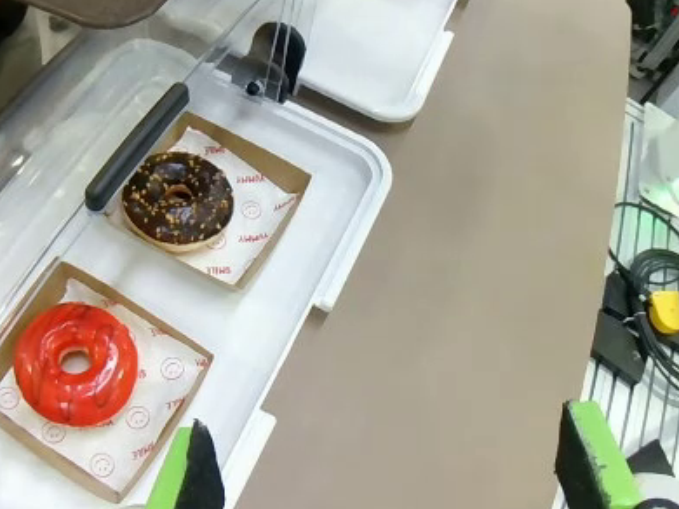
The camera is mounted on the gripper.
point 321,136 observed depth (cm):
58.3
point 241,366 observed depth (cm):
47.2
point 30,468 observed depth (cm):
39.6
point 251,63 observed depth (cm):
54.8
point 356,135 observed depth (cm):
58.8
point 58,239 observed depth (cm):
34.1
